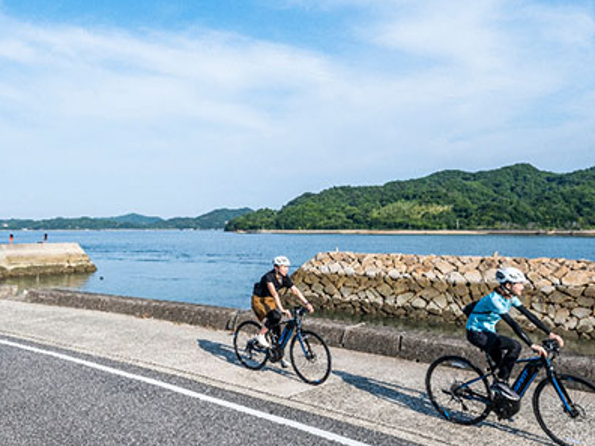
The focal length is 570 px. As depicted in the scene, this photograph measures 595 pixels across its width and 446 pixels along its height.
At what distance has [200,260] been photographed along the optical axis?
214ft

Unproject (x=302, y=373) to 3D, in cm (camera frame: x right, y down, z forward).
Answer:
(5, 187, 716)

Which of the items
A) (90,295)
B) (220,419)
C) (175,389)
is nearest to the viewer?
(220,419)

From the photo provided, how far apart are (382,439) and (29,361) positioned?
5.06m

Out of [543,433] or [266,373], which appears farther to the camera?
[266,373]

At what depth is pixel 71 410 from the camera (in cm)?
556

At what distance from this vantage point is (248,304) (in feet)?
98.3

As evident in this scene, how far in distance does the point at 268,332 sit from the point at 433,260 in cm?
2336

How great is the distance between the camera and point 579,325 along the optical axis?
23.2 m

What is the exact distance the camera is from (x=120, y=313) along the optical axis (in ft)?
40.5

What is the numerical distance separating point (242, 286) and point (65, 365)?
3170cm

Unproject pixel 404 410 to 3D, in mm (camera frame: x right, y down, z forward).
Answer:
(1107, 1970, 6143)

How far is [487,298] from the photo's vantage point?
5753mm

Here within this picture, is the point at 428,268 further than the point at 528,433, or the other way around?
the point at 428,268

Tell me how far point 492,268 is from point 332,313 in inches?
304

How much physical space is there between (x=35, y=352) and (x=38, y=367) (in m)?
1.03

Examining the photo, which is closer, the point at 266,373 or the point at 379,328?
the point at 266,373

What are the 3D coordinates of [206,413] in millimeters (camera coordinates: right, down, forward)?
(-916, 1913, 5658)

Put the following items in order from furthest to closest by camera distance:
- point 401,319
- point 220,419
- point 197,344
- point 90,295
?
point 401,319 → point 90,295 → point 197,344 → point 220,419

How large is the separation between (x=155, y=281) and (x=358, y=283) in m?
18.7

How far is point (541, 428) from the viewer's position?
5502 millimetres

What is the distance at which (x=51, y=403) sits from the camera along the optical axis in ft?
18.9

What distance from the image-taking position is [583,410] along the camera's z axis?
216 inches
